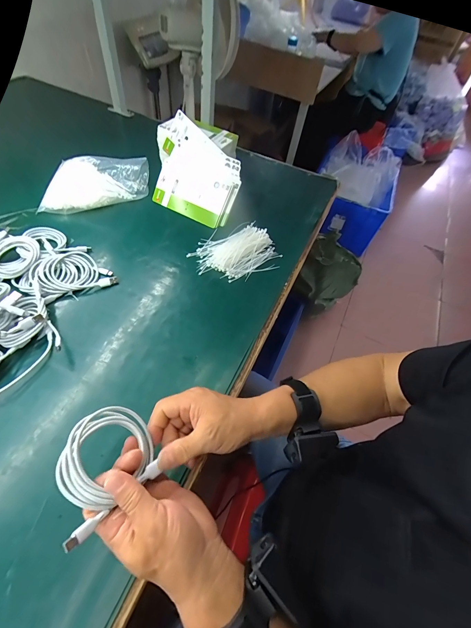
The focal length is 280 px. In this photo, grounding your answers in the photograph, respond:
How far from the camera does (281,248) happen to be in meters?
0.90

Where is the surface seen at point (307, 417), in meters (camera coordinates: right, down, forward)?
(0.091, 0.131, 0.350)

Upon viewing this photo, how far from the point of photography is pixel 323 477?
0.36 metres

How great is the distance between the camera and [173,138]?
0.68 m

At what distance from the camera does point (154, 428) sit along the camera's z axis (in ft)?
1.04

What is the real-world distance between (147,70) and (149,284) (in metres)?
1.44

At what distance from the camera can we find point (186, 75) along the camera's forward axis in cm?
110.4

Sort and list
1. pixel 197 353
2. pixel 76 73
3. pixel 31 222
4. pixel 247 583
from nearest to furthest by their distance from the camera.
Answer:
pixel 247 583 < pixel 197 353 < pixel 31 222 < pixel 76 73

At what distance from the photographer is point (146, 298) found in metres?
0.51

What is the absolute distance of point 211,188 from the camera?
2.077ft

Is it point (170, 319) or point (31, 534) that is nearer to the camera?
point (31, 534)

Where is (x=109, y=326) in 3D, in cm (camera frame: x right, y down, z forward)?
(-21.4, 2.2, 46.9)

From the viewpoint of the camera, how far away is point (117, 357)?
1.436 feet

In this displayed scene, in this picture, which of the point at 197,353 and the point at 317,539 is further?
the point at 197,353

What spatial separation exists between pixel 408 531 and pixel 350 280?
103.8 cm

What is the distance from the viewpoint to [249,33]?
5.414 ft

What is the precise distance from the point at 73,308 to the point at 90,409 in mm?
190

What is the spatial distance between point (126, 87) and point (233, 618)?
187.7 cm

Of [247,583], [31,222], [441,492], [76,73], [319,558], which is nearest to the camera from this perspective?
[441,492]

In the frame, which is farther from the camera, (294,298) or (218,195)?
(294,298)

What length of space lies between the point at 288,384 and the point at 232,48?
1263mm

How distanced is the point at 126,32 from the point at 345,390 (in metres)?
1.78

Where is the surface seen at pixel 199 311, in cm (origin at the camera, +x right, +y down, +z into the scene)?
(-6.8, -0.5, 51.1)
